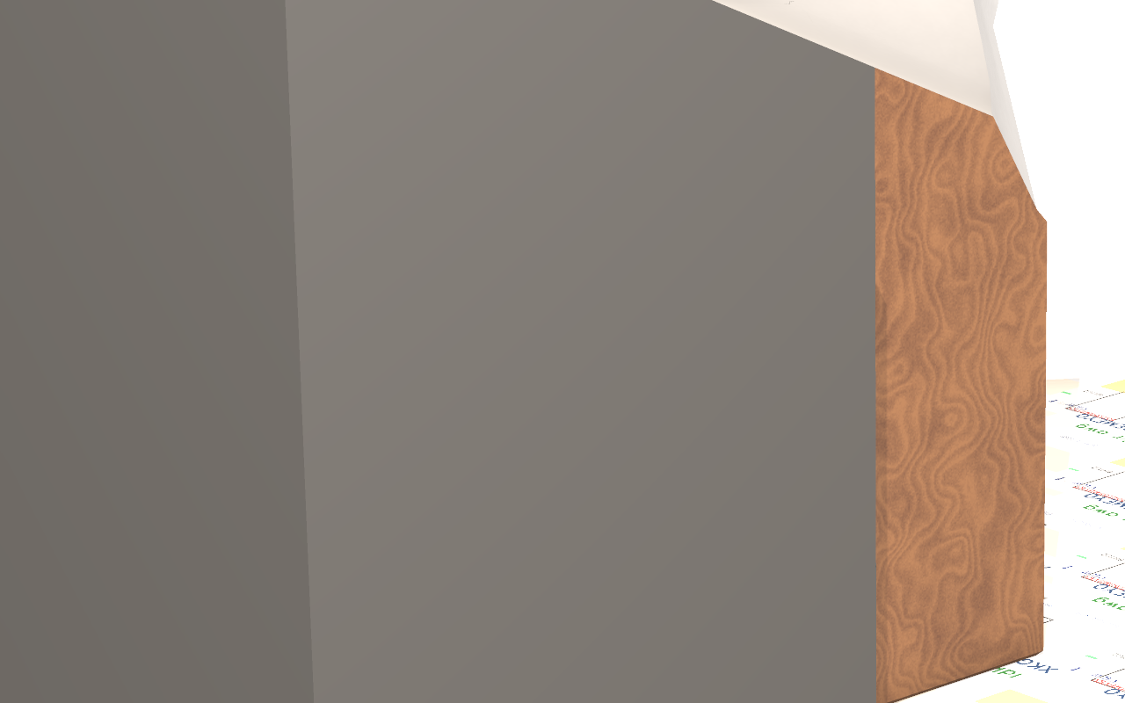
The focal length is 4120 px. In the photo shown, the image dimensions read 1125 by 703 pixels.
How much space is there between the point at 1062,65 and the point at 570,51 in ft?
5.604

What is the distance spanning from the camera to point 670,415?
2.319 meters

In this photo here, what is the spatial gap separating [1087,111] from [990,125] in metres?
2.498

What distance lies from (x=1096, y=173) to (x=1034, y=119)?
0.011 m

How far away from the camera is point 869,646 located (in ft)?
8.073

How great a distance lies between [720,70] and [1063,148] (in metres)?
1.778

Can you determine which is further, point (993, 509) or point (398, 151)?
point (993, 509)

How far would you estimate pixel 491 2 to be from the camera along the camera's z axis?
7.146 feet

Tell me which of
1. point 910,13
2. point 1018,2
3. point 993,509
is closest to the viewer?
point 1018,2

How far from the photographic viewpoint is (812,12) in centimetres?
56.6

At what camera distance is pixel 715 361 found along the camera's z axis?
2334 millimetres

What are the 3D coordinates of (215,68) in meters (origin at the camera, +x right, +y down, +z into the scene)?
(-0.181, -0.147, 2.151)

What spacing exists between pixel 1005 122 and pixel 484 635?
5.672ft

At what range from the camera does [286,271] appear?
84.07 inches

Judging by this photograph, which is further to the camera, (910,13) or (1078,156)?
(910,13)

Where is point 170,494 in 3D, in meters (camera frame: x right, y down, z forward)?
(-0.215, 0.078, 2.263)

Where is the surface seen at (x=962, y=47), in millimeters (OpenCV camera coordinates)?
(54, -41, 558)

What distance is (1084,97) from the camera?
51.9 cm

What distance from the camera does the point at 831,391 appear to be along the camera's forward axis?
94.42 inches

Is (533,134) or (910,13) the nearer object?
(910,13)

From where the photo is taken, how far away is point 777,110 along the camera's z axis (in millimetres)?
2327

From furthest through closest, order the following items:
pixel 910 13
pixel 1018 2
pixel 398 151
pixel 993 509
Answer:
pixel 993 509
pixel 398 151
pixel 910 13
pixel 1018 2
